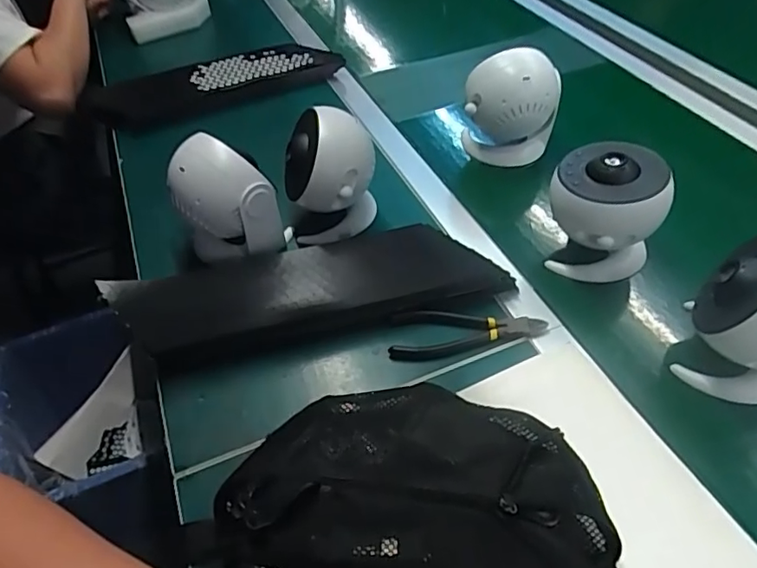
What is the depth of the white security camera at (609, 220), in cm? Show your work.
Edges: (609, 141), (609, 283)
True size across the view ≈ 14.8 cm
Size in the image = 283 - 141 = 142 px
Focal length ≈ 560 px
Depth = focal length · true size / size in the image = 560 · 14.8 / 142 = 58.4 cm
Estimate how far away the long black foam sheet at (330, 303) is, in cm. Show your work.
Edges: (130, 327), (492, 261)
True size across the view ≈ 38.7 cm
Size in the image = √((492 - 130)² + (327 - 261)²) = 368 px
Depth = focal length · true size / size in the image = 560 · 38.7 / 368 = 58.9 cm
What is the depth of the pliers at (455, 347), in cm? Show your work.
Edges: (395, 322), (547, 322)
True size across the view ≈ 15.2 cm
Size in the image = 547 - 395 = 152 px
Depth = focal length · true size / size in the image = 560 · 15.2 / 152 = 56.0 cm
